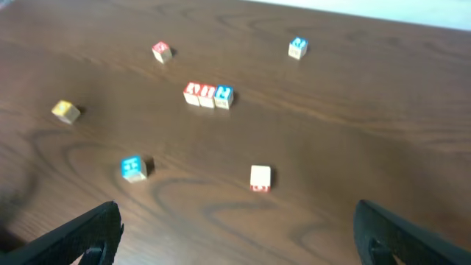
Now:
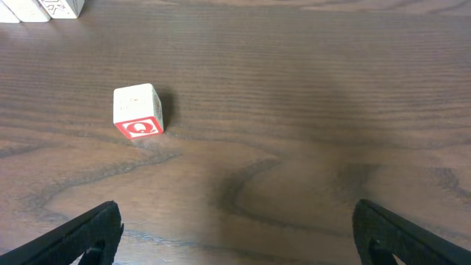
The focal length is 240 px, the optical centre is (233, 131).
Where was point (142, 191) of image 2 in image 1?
[255, 220]
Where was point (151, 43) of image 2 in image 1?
[268, 135]
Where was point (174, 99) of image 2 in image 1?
[276, 174]
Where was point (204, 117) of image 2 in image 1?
[291, 188]
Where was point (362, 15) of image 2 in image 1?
[403, 145]
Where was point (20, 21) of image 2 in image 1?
[200, 106]
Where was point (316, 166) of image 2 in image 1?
[348, 234]
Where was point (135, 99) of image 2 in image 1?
[262, 174]
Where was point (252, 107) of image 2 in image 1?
[318, 189]
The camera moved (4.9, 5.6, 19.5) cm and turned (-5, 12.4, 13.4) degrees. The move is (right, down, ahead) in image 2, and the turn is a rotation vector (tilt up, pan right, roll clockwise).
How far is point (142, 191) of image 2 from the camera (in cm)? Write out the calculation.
In image 1: (255, 220)
Lens distortion: small
With the camera's turn undone = (255, 220) rotated by (5, -12.4, -13.4) degrees = (220, 195)
Shift in x = 220 - 142 = 78 px
Pixels from centre = 220 - 233 = -13 px
Depth = (focal length * move right - pixels from centre * move ahead) / shift = (240 * 4.9 - (-13) * 19.5) / 78 = (1176 - (-253.5)) / 78 = 1429.5 / 78 = 18.3 cm
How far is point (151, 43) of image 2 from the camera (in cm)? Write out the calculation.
In image 1: (268, 135)
Lens distortion: small
With the camera's turn undone = (268, 135) rotated by (5, -12.4, -13.4) degrees = (214, 112)
Shift in y = 112 - 43 = 69 px
Pixels from centre = 112 - 131 = -19 px
Depth = (focal length * move down - pixels from centre * move ahead) / shift = (240 * 5.6 - (-19) * 19.5) / 69 = (1344 - (-370.5)) / 69 = 1714.5 / 69 = 24.8 cm
